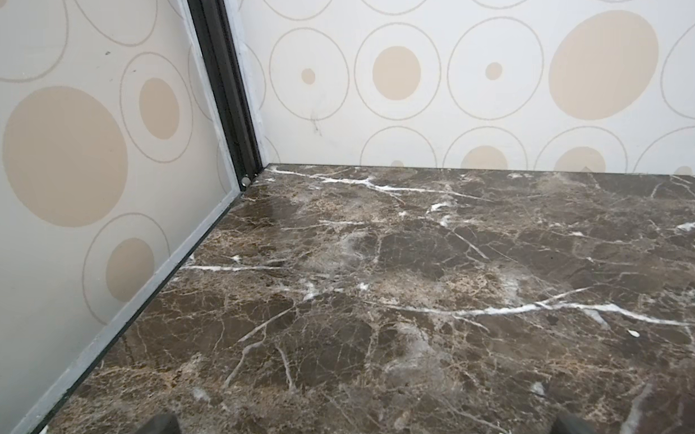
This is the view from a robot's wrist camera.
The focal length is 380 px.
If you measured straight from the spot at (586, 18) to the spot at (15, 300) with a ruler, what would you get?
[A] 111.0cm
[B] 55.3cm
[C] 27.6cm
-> B
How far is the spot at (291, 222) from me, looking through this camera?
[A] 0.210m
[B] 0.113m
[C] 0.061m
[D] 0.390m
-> D
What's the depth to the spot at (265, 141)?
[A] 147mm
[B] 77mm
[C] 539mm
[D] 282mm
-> C
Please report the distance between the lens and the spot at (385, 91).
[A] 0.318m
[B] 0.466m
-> B
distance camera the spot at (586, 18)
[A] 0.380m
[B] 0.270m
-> A
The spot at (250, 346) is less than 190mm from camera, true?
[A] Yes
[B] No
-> B
